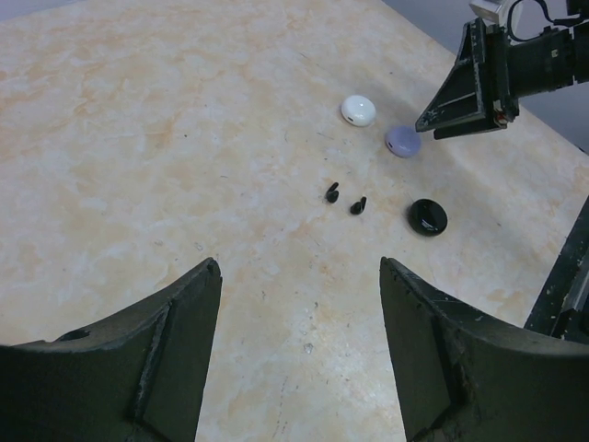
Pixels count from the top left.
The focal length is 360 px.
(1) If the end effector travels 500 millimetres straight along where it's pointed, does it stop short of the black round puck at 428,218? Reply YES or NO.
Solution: NO
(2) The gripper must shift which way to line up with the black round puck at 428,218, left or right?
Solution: right
